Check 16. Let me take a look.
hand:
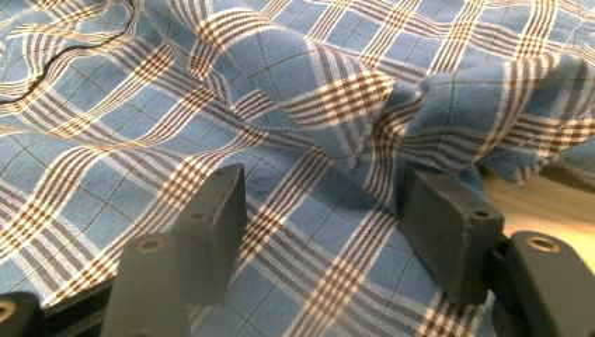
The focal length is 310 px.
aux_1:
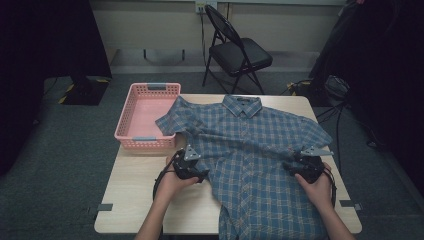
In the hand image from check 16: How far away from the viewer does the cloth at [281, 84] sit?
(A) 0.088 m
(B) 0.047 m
(A)
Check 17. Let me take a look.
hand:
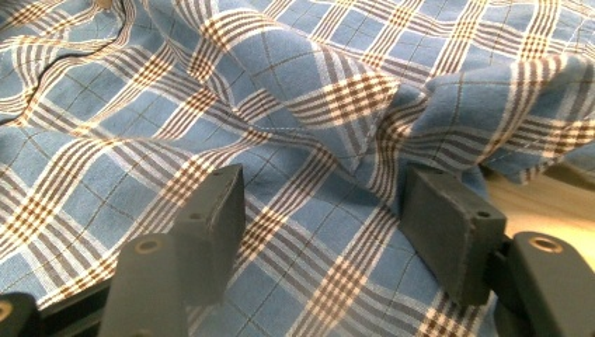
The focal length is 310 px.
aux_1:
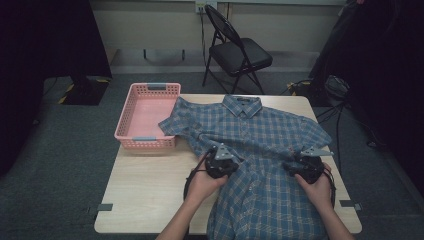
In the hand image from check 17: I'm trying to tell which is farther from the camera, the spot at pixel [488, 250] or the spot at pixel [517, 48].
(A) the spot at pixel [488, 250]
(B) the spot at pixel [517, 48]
(B)
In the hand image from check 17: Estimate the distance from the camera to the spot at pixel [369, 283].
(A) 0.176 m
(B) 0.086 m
(B)
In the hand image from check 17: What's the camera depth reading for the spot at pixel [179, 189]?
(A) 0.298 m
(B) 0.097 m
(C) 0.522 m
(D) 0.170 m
(B)
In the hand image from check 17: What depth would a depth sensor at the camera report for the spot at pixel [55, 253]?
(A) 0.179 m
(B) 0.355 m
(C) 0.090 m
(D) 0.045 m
(C)
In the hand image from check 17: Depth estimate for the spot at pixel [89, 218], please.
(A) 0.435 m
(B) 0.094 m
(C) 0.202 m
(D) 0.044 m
(B)
